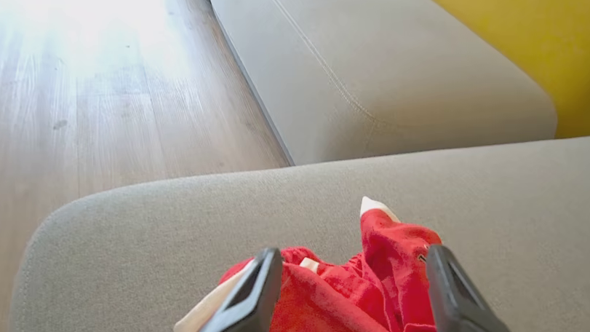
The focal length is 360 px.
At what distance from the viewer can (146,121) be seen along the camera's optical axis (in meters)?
1.025

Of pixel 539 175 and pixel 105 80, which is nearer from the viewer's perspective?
pixel 539 175

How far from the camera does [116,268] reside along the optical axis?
0.331 m

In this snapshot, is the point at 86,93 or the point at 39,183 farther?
the point at 86,93

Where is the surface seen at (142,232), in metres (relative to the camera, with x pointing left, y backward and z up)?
(0.142, -0.359, -0.064)

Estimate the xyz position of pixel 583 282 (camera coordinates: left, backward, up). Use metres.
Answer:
(-0.318, -0.344, -0.127)

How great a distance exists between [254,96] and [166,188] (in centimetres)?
80.3

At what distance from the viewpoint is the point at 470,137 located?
0.613 m

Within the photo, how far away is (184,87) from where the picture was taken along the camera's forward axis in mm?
1159

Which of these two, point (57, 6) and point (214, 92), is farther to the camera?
point (57, 6)

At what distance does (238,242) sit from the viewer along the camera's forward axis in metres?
0.348

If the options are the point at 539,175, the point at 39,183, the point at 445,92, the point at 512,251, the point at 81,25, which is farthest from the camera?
the point at 81,25

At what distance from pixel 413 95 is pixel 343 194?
0.997 feet

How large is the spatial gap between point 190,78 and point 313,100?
62.3 cm

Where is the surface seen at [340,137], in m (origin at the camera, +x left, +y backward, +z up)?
(-0.079, -0.622, 0.049)

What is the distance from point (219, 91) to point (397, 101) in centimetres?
70.7

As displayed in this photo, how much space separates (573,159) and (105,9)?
156.1 cm

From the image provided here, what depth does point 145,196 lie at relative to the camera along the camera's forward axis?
0.395m

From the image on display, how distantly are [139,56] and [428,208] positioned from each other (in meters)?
1.130

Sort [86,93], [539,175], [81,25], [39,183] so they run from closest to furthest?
[539,175] < [39,183] < [86,93] < [81,25]

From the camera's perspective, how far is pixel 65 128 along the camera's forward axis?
3.175 ft

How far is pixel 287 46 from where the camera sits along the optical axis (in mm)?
810

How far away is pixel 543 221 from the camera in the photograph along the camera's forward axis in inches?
16.09
